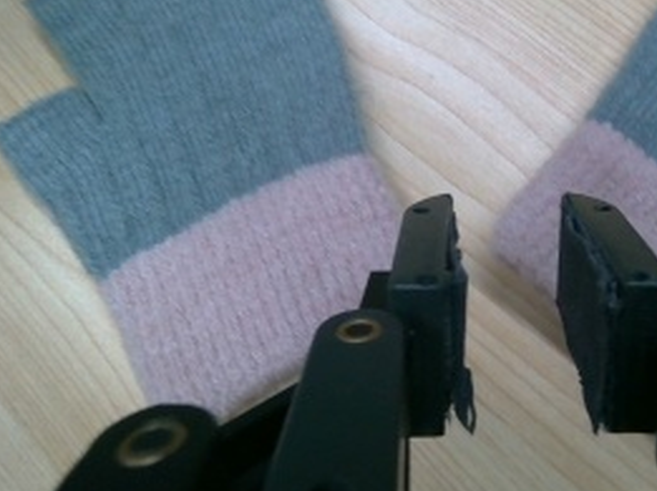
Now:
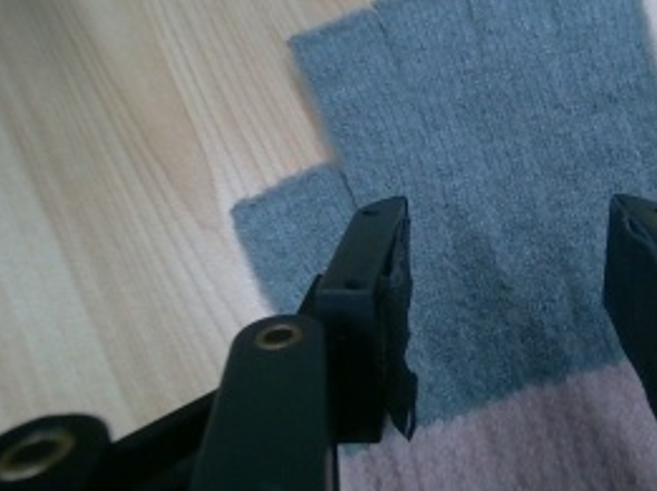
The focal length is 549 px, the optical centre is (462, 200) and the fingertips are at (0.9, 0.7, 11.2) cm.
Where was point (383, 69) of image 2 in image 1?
[108, 11]
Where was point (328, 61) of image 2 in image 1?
[61, 11]
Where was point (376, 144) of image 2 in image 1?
[108, 65]
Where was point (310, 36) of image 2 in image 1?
out of view
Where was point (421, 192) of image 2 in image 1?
[144, 91]
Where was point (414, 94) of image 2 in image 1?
[135, 26]
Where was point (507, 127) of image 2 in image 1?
[208, 37]
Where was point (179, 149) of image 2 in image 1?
out of view
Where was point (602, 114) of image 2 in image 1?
[278, 18]
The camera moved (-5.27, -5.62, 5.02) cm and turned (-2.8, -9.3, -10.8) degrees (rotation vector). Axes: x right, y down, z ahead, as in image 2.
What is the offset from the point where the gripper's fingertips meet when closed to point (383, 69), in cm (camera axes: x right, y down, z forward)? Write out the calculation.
In image 1: (108, 11)
Lens distortion: small
Without the rotation = (108, 11) rotated by (2.8, 9.3, 10.8) degrees = (257, -55)
Parallax in x = 257 − 383 = -126 px
Pixels from centre = 257 − 462 = -205 px
Depth = (focal length × move right − pixels from centre × move ahead) / parallax = (549 × (-5.27) − (-205) × 5.02) / (-126) = (-2893.23 − (-1029.1)) / (-126) = -1864.13 / (-126) = 14.8 cm
Right of the camera = (x − centre x) × depth / focal length = (383 − 462) × 14.8 / 549 = -2.1 cm
Down from the camera = (y − centre y) × depth / focal length = (69 − 200) × 14.8 / 549 = -3.5 cm
From the fingertips = (right, down, depth) − fingertips = (-2.1, -3.5, 14.8) − (0.9, 0.7, 11.2) = (-3.0, -4.2, 3.6) cm
Between the fingers? no
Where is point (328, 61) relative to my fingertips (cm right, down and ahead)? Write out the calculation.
In image 1: (61, 11)
Lens distortion: small
Without the rotation = (61, 11) rotated by (2.8, 9.3, 10.8) degrees = (218, -60)
Parallax in y = -60 − 61 = -121 px
Pixels from centre = -60 − 200 = -260 px
Depth = (focal length × move down − pixels from centre × move ahead) / parallax = (549 × (-5.62) − (-260) × 5.02) / (-121) = (-3085.38 − (-1305.2)) / (-121) = -1780.18 / (-121) = 14.7 cm
Right of the camera = (x − centre x) × depth / focal length = (328 − 462) × 14.7 / 549 = -3.6 cm
Down from the camera = (y − centre y) × depth / focal length = (61 − 200) × 14.7 / 549 = -3.7 cm
From the fingertips = (right, down, depth) − fingertips = (-3.6, -3.7, 14.7) − (0.9, 0.7, 11.2) = (-4.5, -4.4, 3.5) cm
Between the fingers? no
